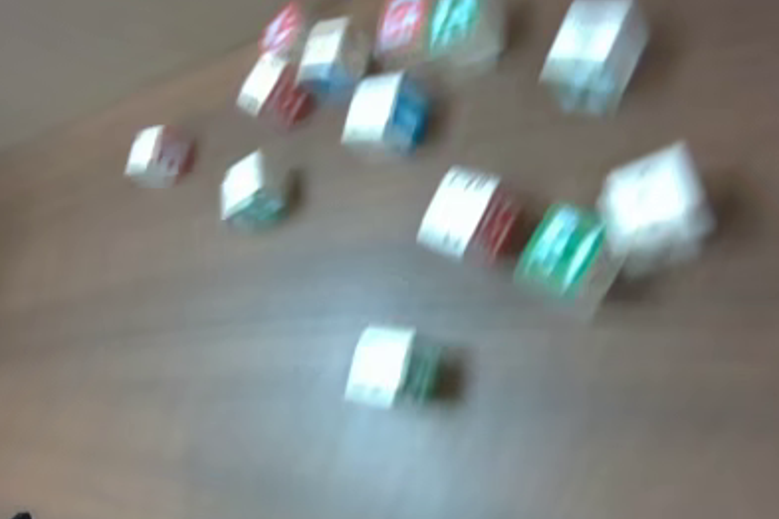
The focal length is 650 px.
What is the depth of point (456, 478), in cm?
31.1
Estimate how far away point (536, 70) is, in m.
0.345
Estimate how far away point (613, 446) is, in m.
0.271
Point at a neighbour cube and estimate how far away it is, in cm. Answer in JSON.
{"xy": [385, 123], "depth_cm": 36.0}
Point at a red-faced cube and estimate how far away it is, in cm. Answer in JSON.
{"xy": [474, 212], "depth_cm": 30.8}
